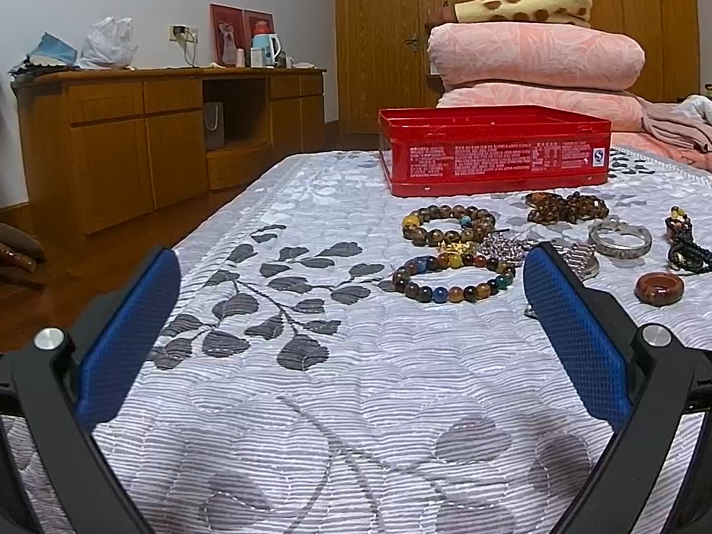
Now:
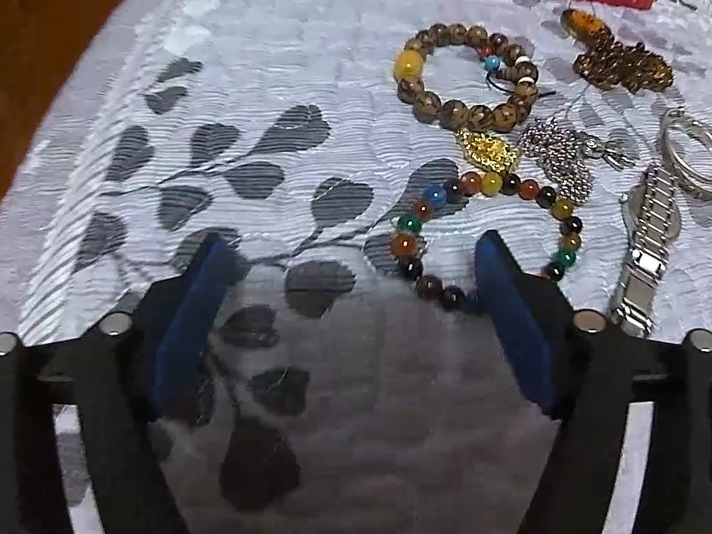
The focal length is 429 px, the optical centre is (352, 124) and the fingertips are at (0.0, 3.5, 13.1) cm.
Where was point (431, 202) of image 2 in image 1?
[416, 267]
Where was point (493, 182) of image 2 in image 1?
[456, 259]
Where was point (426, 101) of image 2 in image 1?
[417, 232]
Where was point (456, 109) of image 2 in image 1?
[435, 233]
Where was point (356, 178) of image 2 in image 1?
[374, 263]
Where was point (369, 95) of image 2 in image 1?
[386, 238]
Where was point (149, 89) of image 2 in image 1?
[253, 233]
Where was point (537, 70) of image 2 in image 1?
[493, 217]
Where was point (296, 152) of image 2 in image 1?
[342, 257]
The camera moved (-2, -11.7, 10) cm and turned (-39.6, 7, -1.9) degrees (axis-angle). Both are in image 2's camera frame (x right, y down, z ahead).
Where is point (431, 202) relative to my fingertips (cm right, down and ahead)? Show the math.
Same point in image 1: (416, 267)
Lens distortion: small
With the camera's turn undone = (416, 267) rotated by (39.6, -7, 1.9) degrees = (362, -41)
Shift in y = -41 - 202 = -243 px
Pixels from centre = -41 - 124 = -165 px
Depth = (focal length * move down - pixels from centre * move ahead) / shift = (429 * (-11.7) - (-165) * 10) / (-243) = (-5019.3 - (-1650)) / (-243) = -3369.3 / (-243) = 13.9 cm
Right of the camera = (x - centre x) * depth / focal length = (431 - 352) * 13.9 / 429 = 2.6 cm
Down from the camera = (y - centre y) * depth / focal length = (202 - 124) * 13.9 / 429 = 2.5 cm
From the fingertips = (right, down, depth) - fingertips = (2.6, 2.5, 13.9) - (0.0, 3.5, 13.1) = (2.6, -1.0, 0.8) cm
Between the fingers? maybe
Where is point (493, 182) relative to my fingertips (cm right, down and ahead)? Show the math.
Same point in image 1: (456, 259)
Lens distortion: small
With the camera's turn undone = (456, 259) rotated by (39.6, -7, 1.9) degrees = (402, -48)
Shift in y = -48 - 182 = -230 px
Pixels from centre = -48 - 124 = -172 px
Depth = (focal length * move down - pixels from centre * move ahead) / shift = (429 * (-11.7) - (-172) * 10) / (-230) = (-5019.3 - (-1720)) / (-230) = -3299.3 / (-230) = 14.3 cm
Right of the camera ~ 4.9 cm
Down from the camera ~ 2.0 cm
From the fingertips = (right, down, depth) - fingertips = (4.9, 2.0, 14.3) - (0.0, 3.5, 13.1) = (4.9, -1.5, 1.2) cm
Between the fingers? no
